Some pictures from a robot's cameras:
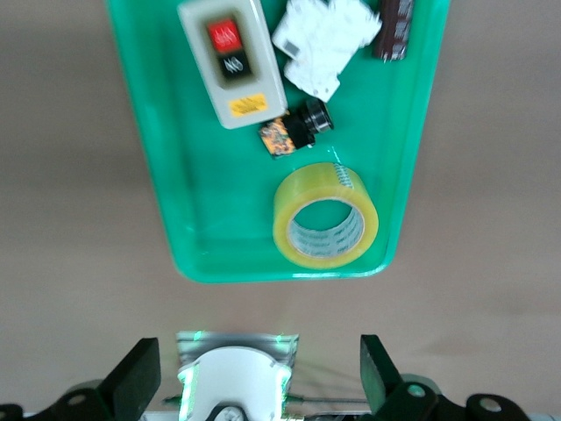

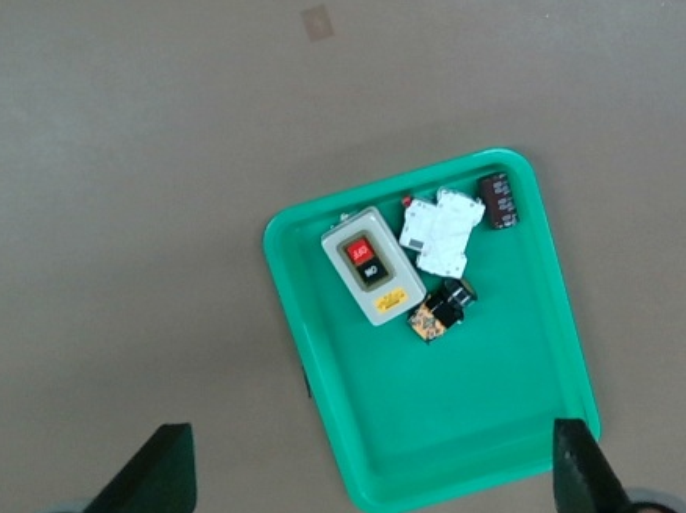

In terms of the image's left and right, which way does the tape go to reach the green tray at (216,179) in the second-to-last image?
left
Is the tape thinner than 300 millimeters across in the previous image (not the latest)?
yes
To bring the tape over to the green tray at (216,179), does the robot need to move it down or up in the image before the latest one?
up
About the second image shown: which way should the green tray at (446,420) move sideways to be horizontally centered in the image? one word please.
left
